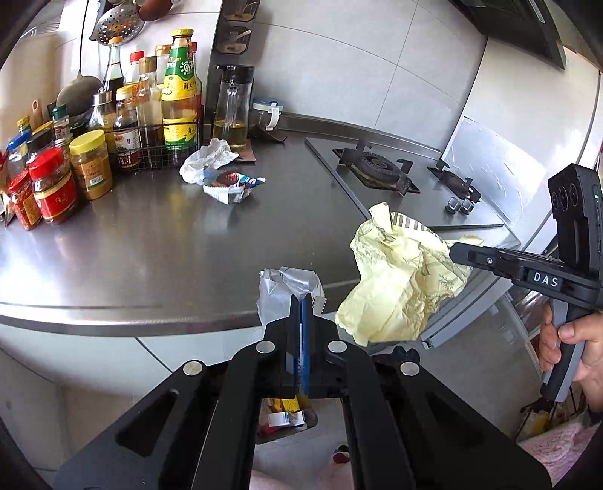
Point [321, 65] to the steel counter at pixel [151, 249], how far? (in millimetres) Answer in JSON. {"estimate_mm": 675}
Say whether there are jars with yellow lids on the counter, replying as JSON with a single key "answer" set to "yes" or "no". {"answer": "yes"}
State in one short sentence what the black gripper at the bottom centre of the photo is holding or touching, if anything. It appears to be holding a crumpled whitish piece of wrapper or paper at its tips.
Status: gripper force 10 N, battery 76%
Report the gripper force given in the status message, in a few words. Gripper force is 10 N
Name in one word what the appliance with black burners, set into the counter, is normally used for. Cooking
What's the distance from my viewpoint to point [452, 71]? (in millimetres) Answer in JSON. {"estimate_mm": 628}
